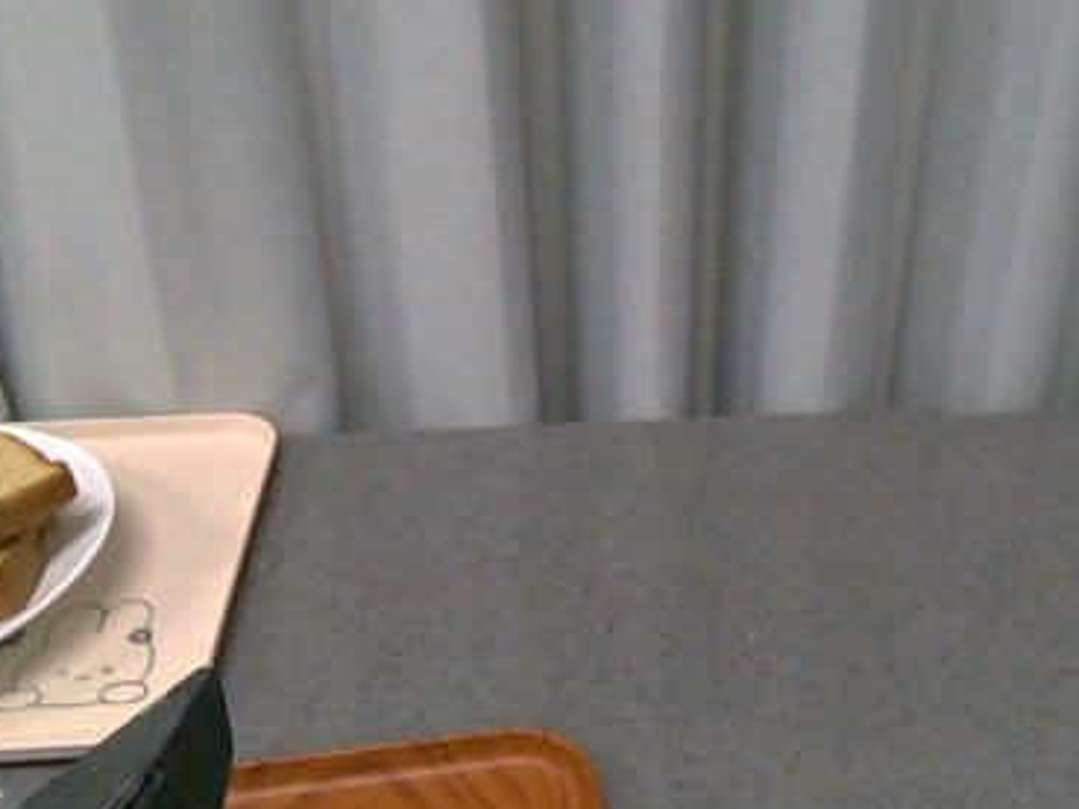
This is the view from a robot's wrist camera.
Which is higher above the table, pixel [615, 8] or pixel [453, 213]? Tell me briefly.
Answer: Of pixel [615, 8] and pixel [453, 213], pixel [615, 8] is higher.
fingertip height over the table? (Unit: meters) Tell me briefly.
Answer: To bring its tips level with the table, the hand must descend 0.282 m.
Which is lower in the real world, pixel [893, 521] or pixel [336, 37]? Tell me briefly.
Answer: The one that's lower is pixel [893, 521].
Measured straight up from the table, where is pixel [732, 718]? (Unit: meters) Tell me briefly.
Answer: Relative to the table, the height of pixel [732, 718] is 0.000 m.
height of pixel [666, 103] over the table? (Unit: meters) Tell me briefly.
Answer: Relative to the table, the height of pixel [666, 103] is 0.195 m.
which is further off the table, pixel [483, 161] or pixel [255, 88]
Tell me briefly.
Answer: The one that's higher is pixel [255, 88].
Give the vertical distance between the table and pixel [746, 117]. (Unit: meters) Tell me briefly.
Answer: Measured up from the table, pixel [746, 117] is at 0.178 m.
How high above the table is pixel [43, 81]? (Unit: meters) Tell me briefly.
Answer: Measured up from the table, pixel [43, 81] is at 0.222 m.
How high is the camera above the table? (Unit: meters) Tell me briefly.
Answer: The camera is 0.352 m above the table.
